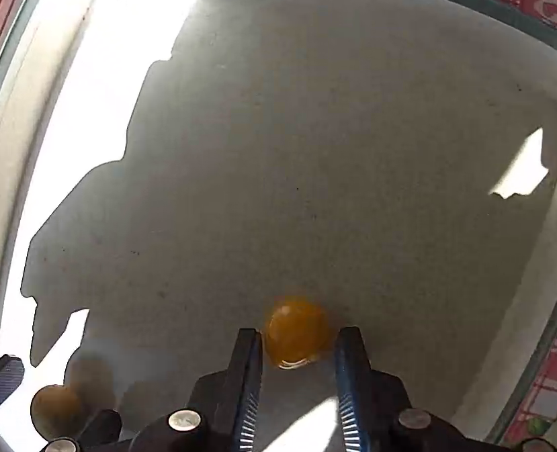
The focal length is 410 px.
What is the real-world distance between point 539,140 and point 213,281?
0.12 metres

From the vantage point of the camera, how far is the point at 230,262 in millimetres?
135

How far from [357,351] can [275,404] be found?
4.3cm

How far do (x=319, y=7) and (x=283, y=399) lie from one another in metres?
0.13

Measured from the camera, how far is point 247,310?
0.437ft

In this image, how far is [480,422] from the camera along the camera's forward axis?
95 millimetres

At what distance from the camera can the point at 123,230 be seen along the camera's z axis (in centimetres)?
14.7

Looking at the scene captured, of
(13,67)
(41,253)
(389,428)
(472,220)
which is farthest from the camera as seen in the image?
(41,253)

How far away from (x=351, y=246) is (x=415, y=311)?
0.092 ft

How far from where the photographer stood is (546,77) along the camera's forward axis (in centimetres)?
9.7

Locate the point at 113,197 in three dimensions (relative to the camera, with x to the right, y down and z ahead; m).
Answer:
(-0.063, -0.011, 0.149)

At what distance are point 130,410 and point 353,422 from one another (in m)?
0.11

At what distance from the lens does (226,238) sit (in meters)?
0.14

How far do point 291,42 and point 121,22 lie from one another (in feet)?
0.25

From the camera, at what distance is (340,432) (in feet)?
0.41

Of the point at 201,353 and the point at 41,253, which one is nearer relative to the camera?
the point at 201,353

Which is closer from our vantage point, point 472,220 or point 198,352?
point 472,220

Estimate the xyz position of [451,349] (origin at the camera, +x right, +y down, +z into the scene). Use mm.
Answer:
(53, 38, 116)

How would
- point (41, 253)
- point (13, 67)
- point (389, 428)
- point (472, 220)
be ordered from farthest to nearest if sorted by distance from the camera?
point (41, 253) → point (13, 67) → point (472, 220) → point (389, 428)

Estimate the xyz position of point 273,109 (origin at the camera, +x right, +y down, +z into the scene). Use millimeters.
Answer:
(-2, -38, 132)

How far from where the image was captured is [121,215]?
148 mm

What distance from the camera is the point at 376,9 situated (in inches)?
4.38
